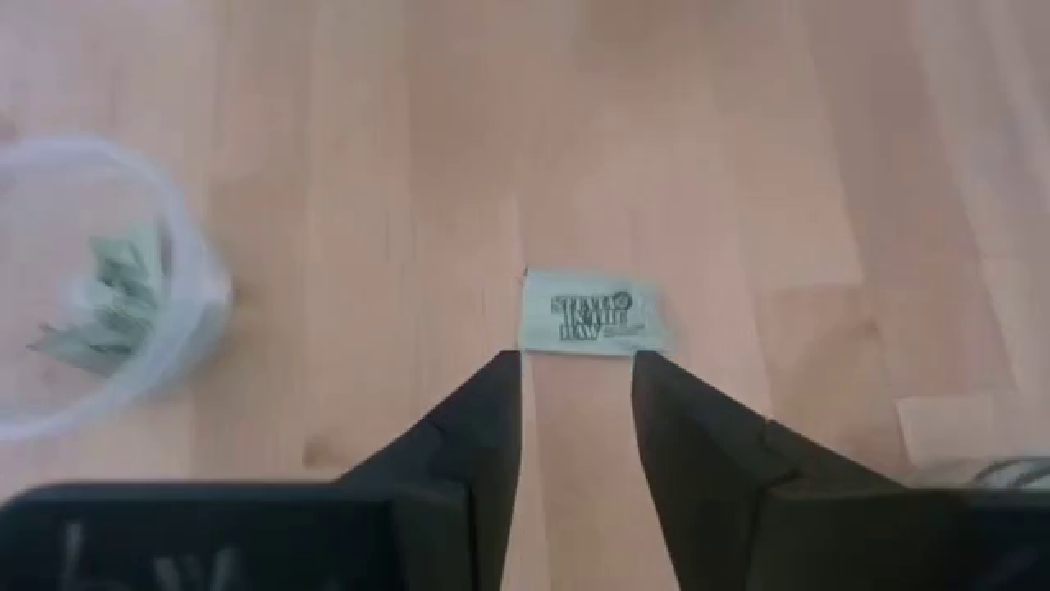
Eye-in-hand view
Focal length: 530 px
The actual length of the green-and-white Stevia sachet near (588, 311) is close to 5.6 cm.
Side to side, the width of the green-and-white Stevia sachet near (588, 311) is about 3.4 cm.
